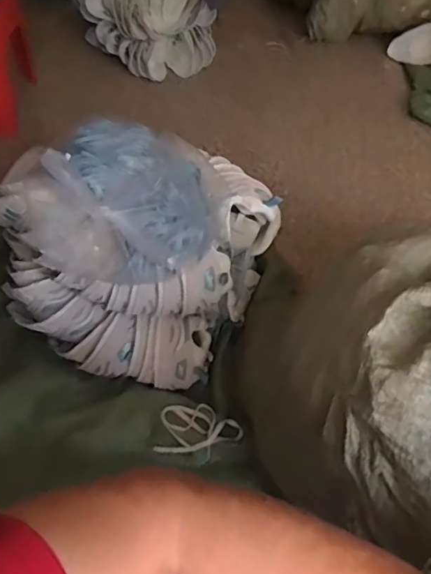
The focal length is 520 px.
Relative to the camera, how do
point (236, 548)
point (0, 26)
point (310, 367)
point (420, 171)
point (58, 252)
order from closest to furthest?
point (236, 548), point (310, 367), point (58, 252), point (0, 26), point (420, 171)

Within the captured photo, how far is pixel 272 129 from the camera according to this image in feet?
5.428

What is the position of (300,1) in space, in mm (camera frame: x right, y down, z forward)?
(352, -1198, 2104)

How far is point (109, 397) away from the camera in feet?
2.907

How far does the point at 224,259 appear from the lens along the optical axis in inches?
32.52

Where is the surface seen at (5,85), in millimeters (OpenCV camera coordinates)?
(-644, -619, 1485)

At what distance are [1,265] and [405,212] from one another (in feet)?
3.237

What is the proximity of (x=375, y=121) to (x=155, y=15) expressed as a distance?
2.669ft

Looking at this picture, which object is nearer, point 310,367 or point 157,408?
point 310,367

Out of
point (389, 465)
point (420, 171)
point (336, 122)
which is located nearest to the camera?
point (389, 465)

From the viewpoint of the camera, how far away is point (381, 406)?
55.0cm

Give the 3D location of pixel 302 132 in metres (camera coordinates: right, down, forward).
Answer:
(0.274, -0.500, 1.658)

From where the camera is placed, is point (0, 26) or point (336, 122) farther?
point (336, 122)

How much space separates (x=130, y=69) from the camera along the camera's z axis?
5.642 feet

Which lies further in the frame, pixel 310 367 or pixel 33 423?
pixel 33 423

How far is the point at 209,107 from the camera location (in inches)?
66.51

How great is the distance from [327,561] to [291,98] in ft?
5.625

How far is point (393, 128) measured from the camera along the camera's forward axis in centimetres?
166.0

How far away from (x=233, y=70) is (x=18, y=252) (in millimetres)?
1253

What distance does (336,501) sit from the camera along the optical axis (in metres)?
0.632

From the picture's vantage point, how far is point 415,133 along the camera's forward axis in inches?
64.29

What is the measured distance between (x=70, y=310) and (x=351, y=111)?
128.6cm

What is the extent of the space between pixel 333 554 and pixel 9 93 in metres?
1.568
